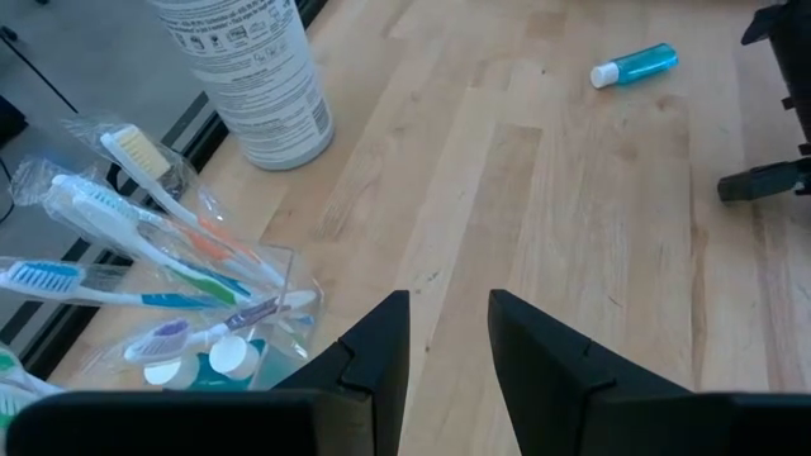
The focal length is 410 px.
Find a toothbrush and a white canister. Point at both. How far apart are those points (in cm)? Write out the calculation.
Toothbrush: at (43, 279), depth: about 20.5 cm
White canister: at (241, 37), depth: about 30.7 cm
Offset in the image plane: about 18.0 cm
Depth offset = 30.7 - 20.5 = 10.2 cm
Distance = sqrt(offset in the image plane^2 + depth offset^2) = sqrt(18.0^2 + 10.2^2) = 20.7 cm
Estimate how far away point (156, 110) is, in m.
1.844
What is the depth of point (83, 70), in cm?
208.0
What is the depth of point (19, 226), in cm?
157.0
